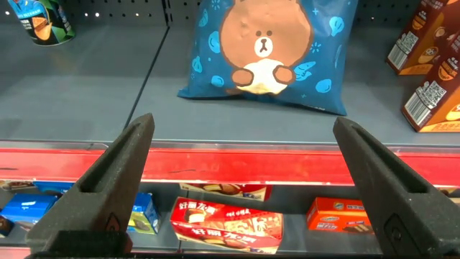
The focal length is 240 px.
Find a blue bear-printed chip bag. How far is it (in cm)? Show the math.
Pixel: (266, 50)
Opposite edges: (194, 41), (344, 56)
Apparent span = √((344 - 194)² + (56 - 41)²) = 151 px
True span ≈ 15.9 cm
Distance from the camera = focal length × true span / apparent span = 240 × 15.9 / 151 = 25.3 cm
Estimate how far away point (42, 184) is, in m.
0.56
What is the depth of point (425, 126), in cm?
27.1
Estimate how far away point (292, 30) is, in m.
0.22
